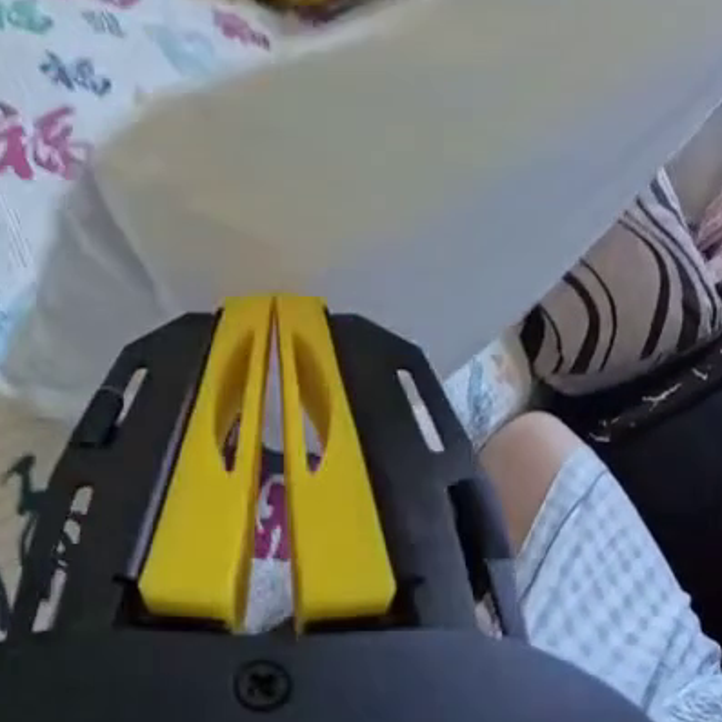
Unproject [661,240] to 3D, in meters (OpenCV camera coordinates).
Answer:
(0.434, -0.155, 0.658)

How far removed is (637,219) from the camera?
66.3 cm

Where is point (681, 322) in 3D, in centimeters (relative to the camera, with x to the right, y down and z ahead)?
(44.5, -3.9, 64.2)

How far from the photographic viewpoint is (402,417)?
0.091 m

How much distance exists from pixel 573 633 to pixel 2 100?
26.26 inches

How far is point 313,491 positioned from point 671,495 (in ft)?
2.005

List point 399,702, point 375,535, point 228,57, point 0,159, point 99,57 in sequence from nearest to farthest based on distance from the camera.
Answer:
point 399,702
point 375,535
point 0,159
point 99,57
point 228,57

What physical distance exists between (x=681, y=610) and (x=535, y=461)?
202 mm

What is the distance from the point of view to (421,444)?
8.6cm

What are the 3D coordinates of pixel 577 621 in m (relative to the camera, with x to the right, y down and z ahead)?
(0.171, 0.202, 0.359)

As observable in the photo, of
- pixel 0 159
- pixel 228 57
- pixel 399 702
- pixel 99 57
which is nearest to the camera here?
pixel 399 702

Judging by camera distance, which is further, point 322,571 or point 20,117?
point 20,117

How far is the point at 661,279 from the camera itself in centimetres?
64.6

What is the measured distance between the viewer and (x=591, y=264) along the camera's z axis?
66.4 centimetres

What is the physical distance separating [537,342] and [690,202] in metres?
0.574

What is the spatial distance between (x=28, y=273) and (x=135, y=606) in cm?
33.8

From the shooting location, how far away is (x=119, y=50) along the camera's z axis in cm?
49.7

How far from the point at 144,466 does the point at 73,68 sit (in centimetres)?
55.9

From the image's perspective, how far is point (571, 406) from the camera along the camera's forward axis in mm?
726

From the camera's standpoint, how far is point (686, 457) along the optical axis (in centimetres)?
55.5

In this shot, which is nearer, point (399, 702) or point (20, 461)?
point (399, 702)

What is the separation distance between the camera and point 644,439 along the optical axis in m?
0.619

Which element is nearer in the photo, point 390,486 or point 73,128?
point 390,486
